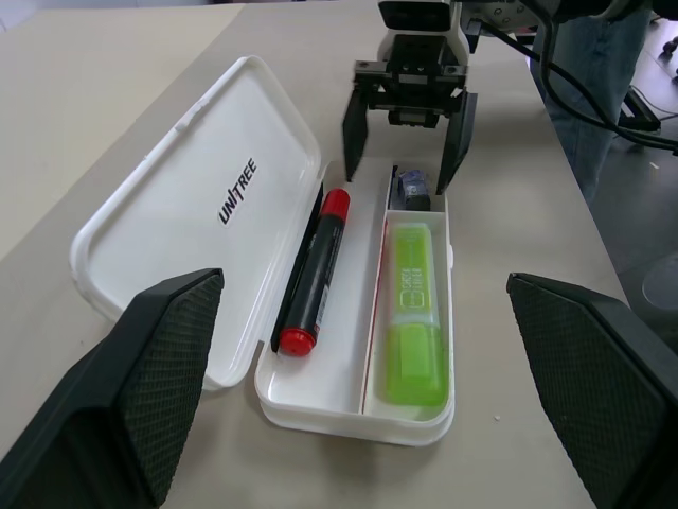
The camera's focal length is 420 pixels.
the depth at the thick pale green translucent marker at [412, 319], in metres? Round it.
The camera is separated from the thick pale green translucent marker at [412, 319] by 0.21 metres.

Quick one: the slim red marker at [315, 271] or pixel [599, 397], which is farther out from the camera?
Between pixel [599, 397] and the slim red marker at [315, 271], the one lying at greater depth is the slim red marker at [315, 271].

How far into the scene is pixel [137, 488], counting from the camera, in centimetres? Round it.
Seen from the camera, pixel [137, 488] lies at a depth of 6 centimetres.

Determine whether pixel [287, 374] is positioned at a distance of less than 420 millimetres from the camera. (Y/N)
Y

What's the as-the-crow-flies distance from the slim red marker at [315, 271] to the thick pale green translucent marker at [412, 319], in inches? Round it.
Between the slim red marker at [315, 271] and the thick pale green translucent marker at [412, 319], the distance is 2 inches.

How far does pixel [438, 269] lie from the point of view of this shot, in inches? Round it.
The estimated depth of pixel [438, 269] from the camera is 10 inches.

